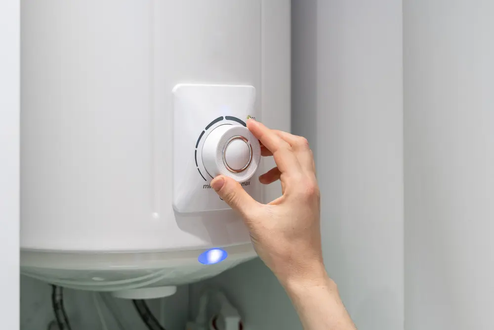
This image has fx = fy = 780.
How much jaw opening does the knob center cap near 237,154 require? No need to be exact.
Something like 3 cm.

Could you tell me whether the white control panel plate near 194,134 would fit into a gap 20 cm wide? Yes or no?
Yes

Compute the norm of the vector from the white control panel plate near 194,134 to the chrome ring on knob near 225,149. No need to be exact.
Just about 4 cm.

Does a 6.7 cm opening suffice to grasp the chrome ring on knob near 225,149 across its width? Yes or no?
Yes

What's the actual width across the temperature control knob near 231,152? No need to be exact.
Just about 6 cm.

